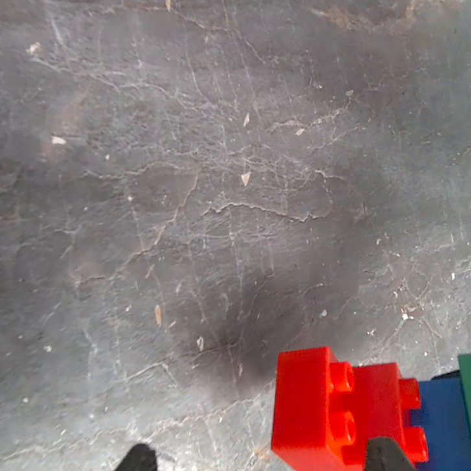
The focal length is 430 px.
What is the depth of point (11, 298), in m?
0.131
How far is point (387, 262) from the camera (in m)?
0.254
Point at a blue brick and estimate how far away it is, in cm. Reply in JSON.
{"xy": [450, 469], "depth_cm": 14.0}
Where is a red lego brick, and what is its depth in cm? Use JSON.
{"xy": [342, 404], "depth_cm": 14.6}
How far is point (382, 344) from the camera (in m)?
0.246
